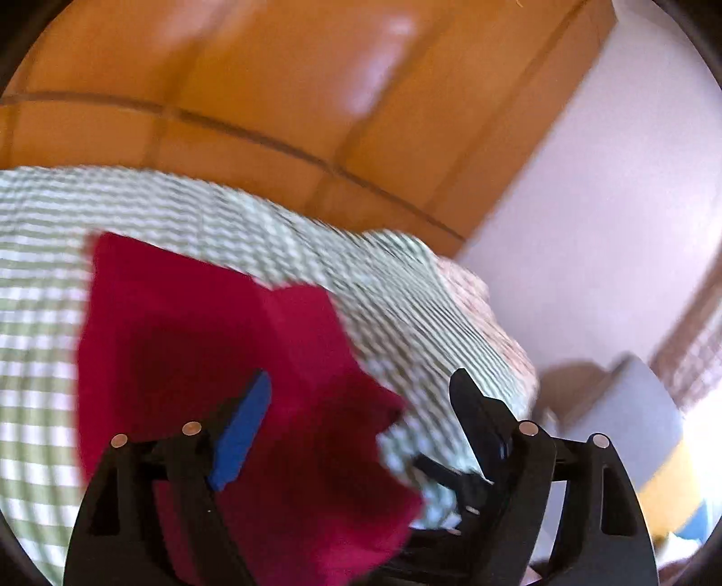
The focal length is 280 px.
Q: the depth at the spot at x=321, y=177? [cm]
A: Around 58.4 cm
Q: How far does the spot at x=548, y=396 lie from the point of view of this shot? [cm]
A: Around 86.0 cm
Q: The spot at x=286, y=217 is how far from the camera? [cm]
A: Around 51.2 cm
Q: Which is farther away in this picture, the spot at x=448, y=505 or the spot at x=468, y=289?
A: The spot at x=468, y=289
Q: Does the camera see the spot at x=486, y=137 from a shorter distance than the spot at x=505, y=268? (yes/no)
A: Yes
